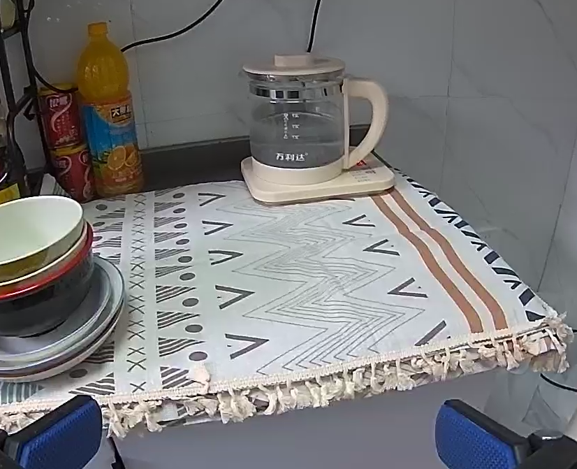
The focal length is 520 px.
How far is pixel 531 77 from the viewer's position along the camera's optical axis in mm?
978

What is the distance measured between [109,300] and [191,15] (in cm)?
49.9

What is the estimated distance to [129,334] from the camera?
0.50 metres

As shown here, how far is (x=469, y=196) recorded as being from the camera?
107.9 cm

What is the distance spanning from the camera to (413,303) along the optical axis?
0.54 m

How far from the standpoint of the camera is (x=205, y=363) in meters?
0.47

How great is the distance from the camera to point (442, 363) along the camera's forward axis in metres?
0.49

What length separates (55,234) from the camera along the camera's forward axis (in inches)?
19.93

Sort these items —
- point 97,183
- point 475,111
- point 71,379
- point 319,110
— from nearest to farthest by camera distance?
point 71,379 → point 319,110 → point 97,183 → point 475,111

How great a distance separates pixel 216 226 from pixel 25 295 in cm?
32.0

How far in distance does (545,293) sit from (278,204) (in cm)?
88.5

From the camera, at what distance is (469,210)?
3.603ft

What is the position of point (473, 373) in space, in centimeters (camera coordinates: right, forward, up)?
(19.6, 50.9, -14.3)

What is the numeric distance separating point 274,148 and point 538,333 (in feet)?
1.39

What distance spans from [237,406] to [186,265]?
21.2cm

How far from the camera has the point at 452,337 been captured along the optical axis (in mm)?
503

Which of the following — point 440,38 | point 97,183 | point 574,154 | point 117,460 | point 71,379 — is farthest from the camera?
point 574,154

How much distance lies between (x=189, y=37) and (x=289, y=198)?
1.018ft

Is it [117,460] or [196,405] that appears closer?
[196,405]

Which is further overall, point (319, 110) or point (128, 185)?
point (128, 185)

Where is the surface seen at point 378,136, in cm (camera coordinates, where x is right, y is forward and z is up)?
(13.2, 74.9, 14.4)

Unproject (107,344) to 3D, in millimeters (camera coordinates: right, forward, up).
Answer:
(-178, 483, -106)
